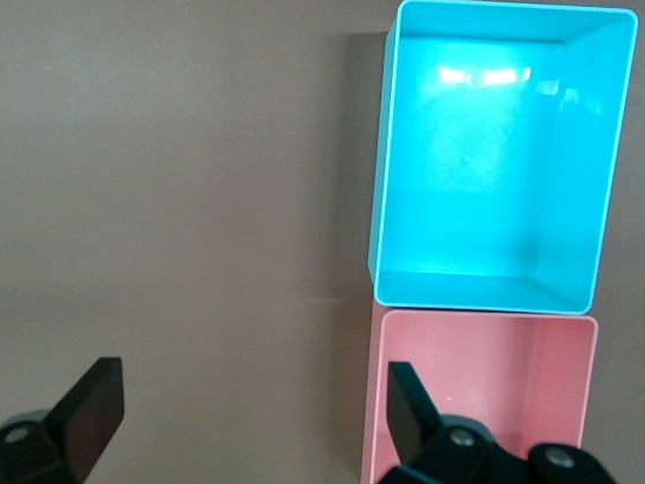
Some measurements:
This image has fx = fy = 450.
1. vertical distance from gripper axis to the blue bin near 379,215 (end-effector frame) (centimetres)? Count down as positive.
-1.1
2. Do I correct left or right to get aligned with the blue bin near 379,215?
right
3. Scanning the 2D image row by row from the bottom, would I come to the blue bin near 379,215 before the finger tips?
no
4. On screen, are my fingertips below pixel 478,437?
no
